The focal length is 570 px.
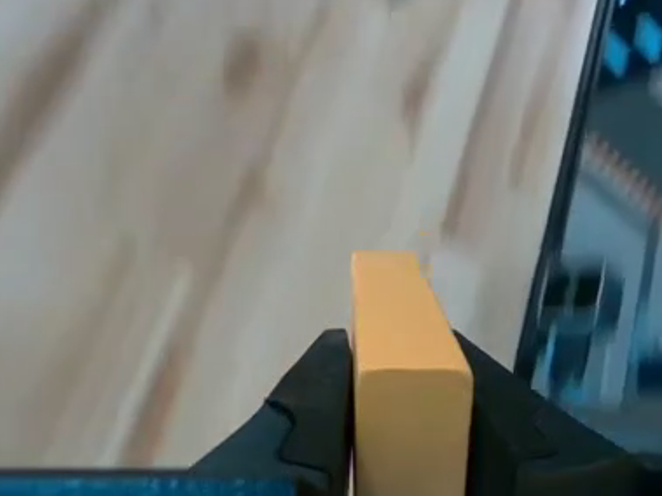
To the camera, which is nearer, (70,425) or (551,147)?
(70,425)

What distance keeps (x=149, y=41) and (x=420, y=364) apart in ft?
0.828

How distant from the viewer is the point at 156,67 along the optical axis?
276mm

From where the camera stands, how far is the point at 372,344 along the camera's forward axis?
0.081 metres

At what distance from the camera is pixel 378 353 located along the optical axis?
0.079 m

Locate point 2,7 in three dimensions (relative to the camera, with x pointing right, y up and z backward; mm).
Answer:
(-140, 102, -243)

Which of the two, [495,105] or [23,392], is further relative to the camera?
[495,105]

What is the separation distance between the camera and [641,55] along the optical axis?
0.686 metres

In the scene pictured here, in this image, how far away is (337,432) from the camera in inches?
2.64

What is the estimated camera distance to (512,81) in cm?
42.1

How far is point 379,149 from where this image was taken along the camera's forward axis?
34.5cm

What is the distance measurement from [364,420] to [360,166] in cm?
27.0

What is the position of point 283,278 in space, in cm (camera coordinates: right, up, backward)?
(-2.5, -1.6, -29.9)

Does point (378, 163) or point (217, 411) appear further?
point (378, 163)

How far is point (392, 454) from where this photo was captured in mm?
76

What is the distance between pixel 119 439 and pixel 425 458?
20.8cm

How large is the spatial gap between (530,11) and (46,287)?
0.399m

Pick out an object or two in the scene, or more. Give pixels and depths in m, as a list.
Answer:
- orange brick (407, 400): 0.074 m
